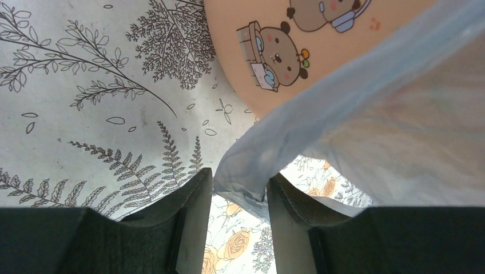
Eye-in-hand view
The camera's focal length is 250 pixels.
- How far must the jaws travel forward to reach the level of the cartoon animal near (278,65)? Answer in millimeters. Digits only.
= 25
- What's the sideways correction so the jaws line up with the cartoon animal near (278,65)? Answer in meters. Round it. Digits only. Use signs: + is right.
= 0.02
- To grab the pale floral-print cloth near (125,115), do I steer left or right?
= left
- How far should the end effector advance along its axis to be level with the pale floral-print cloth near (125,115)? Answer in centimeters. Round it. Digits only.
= 1
